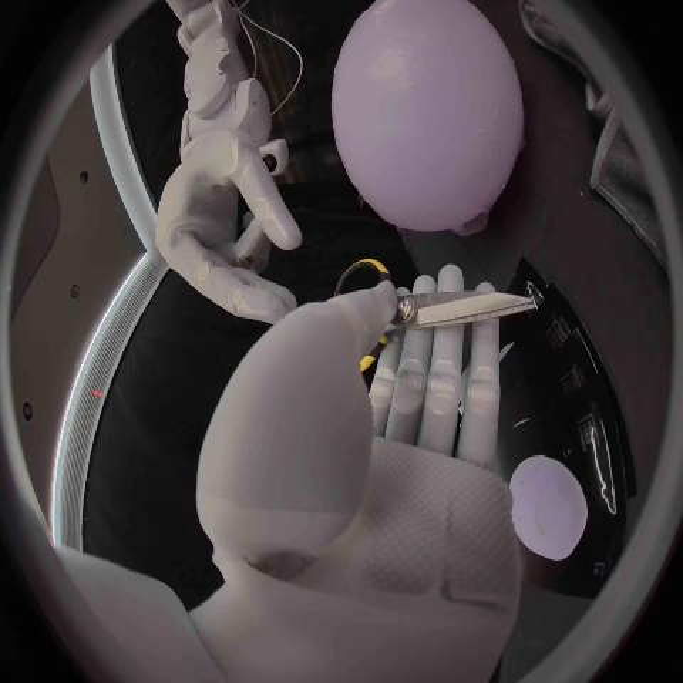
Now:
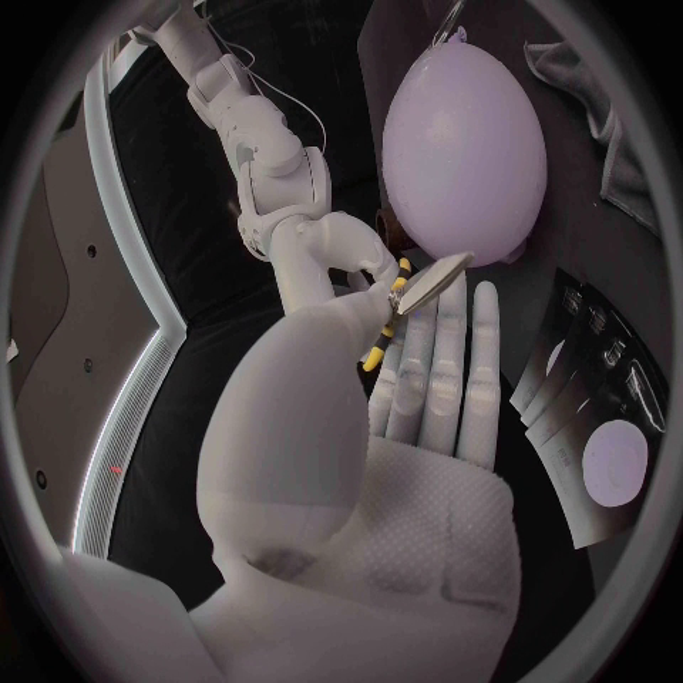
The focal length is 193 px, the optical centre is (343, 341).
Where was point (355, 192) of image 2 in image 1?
hidden
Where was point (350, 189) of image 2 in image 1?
hidden
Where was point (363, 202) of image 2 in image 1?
hidden
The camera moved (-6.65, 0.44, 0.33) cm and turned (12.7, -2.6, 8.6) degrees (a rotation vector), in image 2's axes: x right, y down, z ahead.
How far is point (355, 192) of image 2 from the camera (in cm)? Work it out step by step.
Same point in image 1: hidden, so can't triangulate
Estimated depth ≈ 107.1 cm
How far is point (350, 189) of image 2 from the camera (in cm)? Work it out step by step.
Same point in image 1: hidden, so can't triangulate
Estimated depth ≈ 106.1 cm
